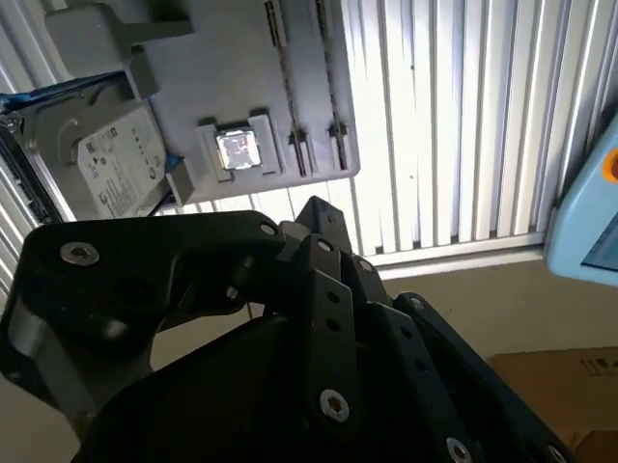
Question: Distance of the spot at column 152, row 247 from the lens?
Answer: 8.3 centimeters

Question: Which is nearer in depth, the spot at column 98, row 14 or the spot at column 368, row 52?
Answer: The spot at column 98, row 14

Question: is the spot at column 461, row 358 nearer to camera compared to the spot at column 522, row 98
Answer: Yep

